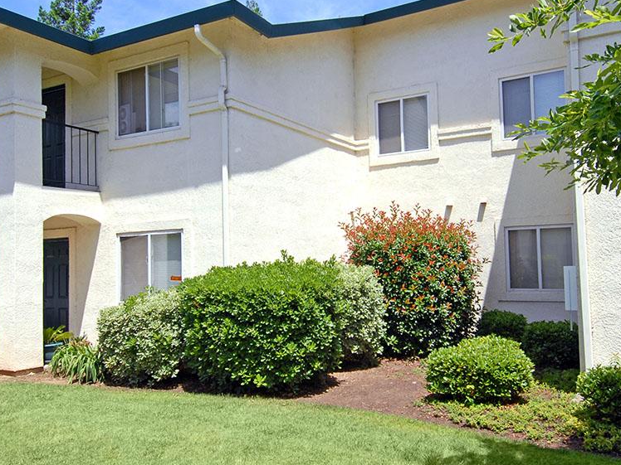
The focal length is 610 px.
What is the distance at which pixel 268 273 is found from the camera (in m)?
9.28

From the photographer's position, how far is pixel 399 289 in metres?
11.3

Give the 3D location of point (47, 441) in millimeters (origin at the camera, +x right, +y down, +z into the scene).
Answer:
(-2880, 2301, 6930)

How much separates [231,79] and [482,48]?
216 inches

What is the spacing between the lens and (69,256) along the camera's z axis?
516 inches

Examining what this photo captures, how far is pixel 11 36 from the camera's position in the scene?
37.5 feet

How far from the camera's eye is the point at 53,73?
1349cm

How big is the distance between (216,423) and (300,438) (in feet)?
4.06

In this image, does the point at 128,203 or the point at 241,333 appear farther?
the point at 128,203

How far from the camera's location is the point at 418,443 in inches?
251

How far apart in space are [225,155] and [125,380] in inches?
164

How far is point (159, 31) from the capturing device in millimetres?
11226

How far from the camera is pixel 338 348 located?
938cm

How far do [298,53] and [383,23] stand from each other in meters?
2.36

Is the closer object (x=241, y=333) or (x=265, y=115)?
(x=241, y=333)

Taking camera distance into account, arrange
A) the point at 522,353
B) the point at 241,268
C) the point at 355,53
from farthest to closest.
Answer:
1. the point at 355,53
2. the point at 241,268
3. the point at 522,353

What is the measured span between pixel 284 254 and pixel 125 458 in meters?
4.84

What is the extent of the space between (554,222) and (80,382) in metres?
9.15

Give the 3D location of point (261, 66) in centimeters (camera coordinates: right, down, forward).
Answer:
(-95, -322, 1200)

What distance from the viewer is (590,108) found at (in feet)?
11.6

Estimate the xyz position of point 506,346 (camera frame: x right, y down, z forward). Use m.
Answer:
(2.60, 1.52, 8.03)

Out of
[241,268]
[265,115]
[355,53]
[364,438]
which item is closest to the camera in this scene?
[364,438]

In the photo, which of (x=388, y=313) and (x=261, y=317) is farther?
(x=388, y=313)
